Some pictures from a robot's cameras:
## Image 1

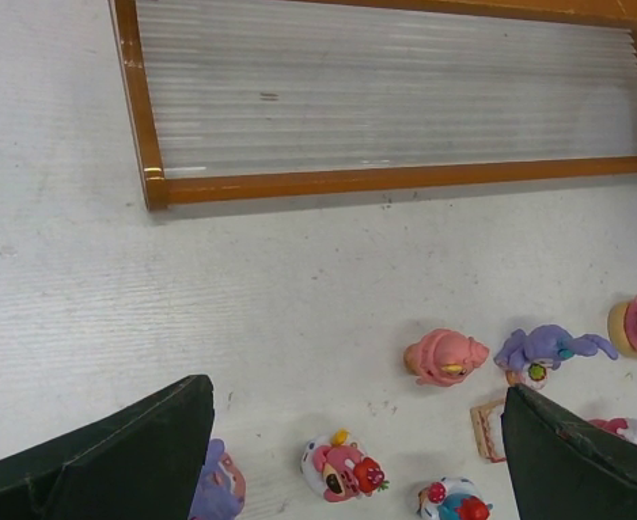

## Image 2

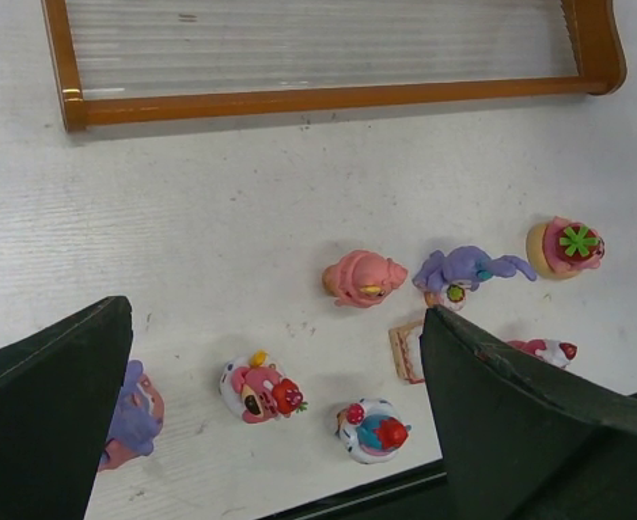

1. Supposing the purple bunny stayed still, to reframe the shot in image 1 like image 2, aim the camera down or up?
down
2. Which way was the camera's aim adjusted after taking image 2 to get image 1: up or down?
up
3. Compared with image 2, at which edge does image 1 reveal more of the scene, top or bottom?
top
